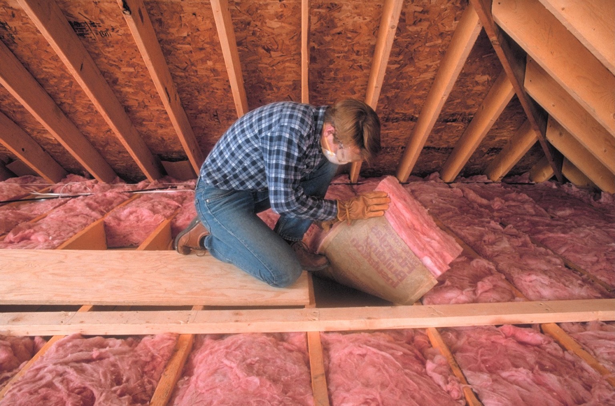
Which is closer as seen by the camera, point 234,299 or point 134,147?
point 234,299

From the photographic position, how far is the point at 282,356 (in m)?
1.41

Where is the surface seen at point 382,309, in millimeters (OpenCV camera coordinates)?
(392, 558, 1653)

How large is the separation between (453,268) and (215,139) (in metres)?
2.40

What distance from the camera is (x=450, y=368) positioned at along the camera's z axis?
140cm

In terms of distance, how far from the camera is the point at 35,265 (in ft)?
6.40

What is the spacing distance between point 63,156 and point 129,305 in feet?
7.84

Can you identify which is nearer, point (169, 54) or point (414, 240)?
point (414, 240)

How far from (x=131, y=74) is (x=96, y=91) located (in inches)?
11.4

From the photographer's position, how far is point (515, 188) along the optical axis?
132 inches

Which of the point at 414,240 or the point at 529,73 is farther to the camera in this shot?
the point at 529,73

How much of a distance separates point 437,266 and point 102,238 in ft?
8.48

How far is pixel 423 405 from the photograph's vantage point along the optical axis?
4.02 feet

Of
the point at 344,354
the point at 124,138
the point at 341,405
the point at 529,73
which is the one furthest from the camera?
the point at 124,138

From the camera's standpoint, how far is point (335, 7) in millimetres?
2121

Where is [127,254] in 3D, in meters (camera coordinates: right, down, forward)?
(-1.17, 0.33, 2.05)

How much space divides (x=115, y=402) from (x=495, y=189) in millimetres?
3544

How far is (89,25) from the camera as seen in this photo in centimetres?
216

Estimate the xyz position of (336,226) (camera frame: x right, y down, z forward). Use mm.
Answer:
(170, 138, 1821)

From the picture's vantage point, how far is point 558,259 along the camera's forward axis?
2.16 metres

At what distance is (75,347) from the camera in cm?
140

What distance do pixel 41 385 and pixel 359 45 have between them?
8.50ft

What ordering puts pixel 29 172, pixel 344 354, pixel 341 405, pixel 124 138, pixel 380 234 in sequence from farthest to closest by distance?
1. pixel 29 172
2. pixel 124 138
3. pixel 380 234
4. pixel 344 354
5. pixel 341 405
